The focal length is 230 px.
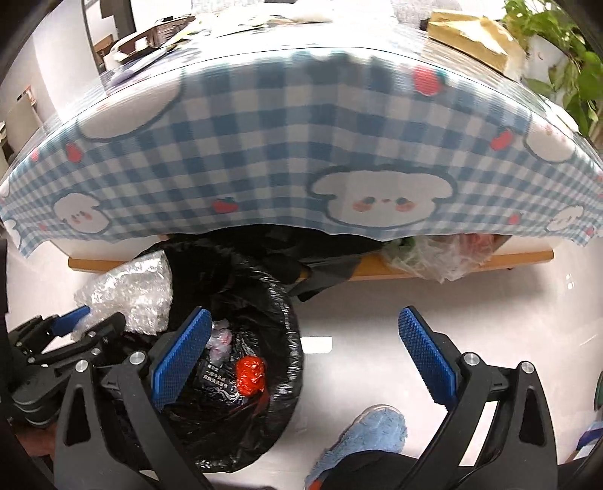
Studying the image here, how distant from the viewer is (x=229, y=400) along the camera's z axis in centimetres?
36.3

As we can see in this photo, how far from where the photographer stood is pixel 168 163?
0.455 ft

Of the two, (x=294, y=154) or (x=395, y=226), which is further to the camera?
(x=395, y=226)

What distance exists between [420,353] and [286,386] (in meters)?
0.144

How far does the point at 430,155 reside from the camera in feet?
0.443

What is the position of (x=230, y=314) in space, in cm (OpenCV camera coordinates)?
(-13.8, 12.4, 38.7)

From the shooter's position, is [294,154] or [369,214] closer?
[294,154]

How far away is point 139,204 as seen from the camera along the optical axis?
6.82 inches

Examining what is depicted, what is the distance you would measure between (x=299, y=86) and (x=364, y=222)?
136 mm

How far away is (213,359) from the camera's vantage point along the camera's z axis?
0.392 meters

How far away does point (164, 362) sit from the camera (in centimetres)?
6.4

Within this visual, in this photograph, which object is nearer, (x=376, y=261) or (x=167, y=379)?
(x=167, y=379)

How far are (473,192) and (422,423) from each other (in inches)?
19.07

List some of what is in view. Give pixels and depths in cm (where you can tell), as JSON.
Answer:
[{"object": "plant", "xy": [565, 57]}, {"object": "blue checked cloth", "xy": [302, 151], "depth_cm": 14.7}, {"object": "bubble wrap", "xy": [132, 290], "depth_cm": 15.6}, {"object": "red wrapper", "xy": [250, 375], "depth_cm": 36.5}]

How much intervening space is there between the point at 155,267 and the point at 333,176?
0.165 metres

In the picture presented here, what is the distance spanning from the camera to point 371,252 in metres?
0.318

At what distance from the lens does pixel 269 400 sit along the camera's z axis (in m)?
0.176

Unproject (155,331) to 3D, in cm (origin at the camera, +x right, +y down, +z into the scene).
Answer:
(-12.9, 7.3, 15.7)
